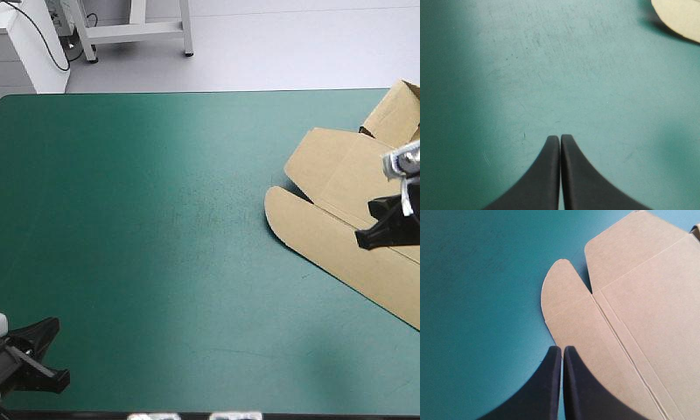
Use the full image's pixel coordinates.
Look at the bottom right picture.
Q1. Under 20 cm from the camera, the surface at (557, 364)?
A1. yep

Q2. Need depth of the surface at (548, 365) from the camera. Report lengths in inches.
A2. 3.7 in

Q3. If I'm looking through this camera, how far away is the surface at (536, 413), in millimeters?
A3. 61 mm

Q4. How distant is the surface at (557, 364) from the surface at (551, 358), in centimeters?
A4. 0.5 cm

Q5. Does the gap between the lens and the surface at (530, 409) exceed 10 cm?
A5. nope

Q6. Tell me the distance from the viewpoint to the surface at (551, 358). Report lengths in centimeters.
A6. 10.1 cm

